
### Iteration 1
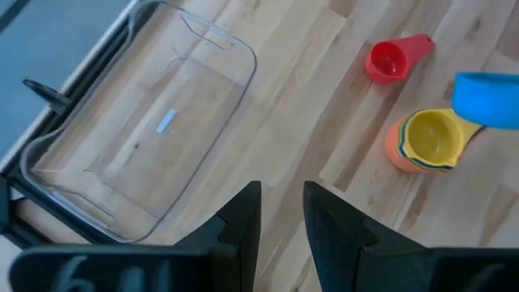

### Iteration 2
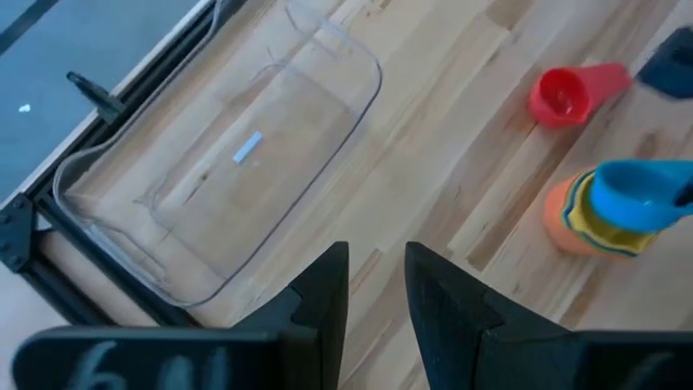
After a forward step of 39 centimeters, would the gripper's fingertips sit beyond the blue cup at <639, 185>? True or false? true
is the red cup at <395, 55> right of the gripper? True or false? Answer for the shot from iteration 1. true
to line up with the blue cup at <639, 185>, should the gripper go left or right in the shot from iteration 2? right
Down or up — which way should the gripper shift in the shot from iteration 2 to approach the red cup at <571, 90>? up
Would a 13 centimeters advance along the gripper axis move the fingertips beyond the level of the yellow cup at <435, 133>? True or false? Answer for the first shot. false
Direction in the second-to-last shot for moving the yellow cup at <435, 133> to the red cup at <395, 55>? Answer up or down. up
